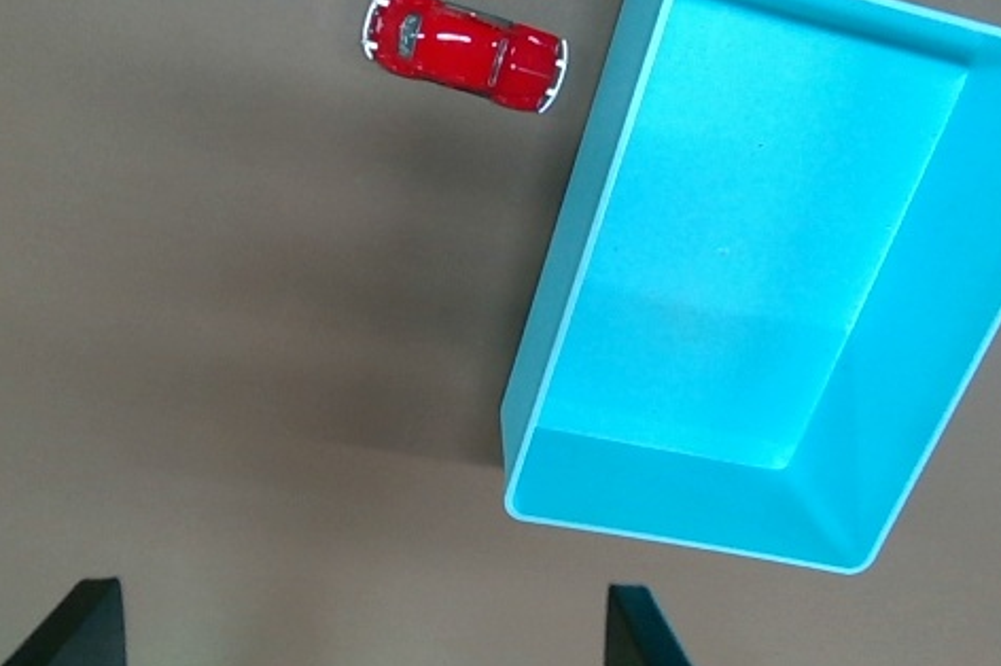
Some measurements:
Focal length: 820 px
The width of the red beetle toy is four centimetres.
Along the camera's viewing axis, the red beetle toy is forty-five centimetres out.
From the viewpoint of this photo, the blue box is fifty-four centimetres away.
